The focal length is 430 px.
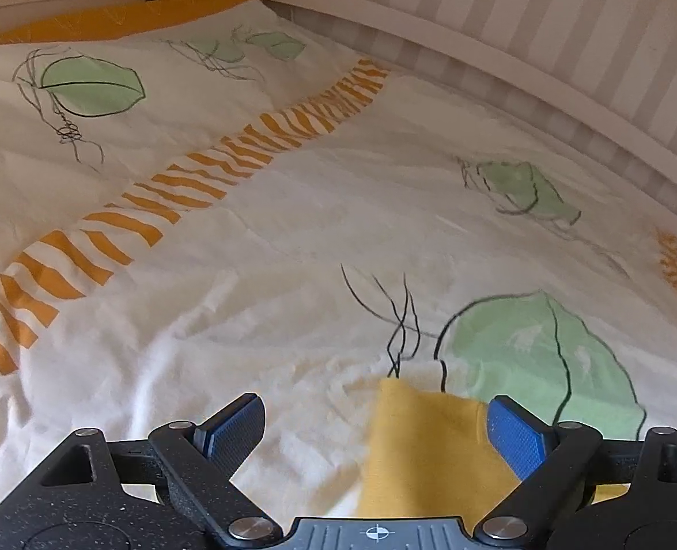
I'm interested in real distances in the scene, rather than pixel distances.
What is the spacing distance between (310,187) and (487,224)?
25.1cm

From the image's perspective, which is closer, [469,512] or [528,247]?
[469,512]

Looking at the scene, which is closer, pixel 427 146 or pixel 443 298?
pixel 443 298

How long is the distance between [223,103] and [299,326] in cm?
39.5

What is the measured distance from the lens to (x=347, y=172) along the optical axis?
541 millimetres

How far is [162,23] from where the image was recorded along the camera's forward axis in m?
0.654

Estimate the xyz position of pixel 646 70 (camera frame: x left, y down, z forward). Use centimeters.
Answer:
(-71.5, -51.2, 74.2)

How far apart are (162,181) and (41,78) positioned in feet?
0.692

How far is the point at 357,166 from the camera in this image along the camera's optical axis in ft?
1.867

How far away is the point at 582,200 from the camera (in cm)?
78.2

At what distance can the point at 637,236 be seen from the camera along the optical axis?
756 millimetres

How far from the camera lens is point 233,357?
0.873 feet

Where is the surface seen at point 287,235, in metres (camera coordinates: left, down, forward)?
(0.047, -0.037, 0.393)

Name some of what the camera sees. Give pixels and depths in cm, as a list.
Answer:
- small yellow garment (428, 455): 24.4 cm
- white slatted bed rail (612, 64): 77.2 cm

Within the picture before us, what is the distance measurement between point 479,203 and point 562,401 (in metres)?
0.363

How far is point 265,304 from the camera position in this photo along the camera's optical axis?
0.314 meters

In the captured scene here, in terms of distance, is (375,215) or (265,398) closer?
(265,398)

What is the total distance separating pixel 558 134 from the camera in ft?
2.965
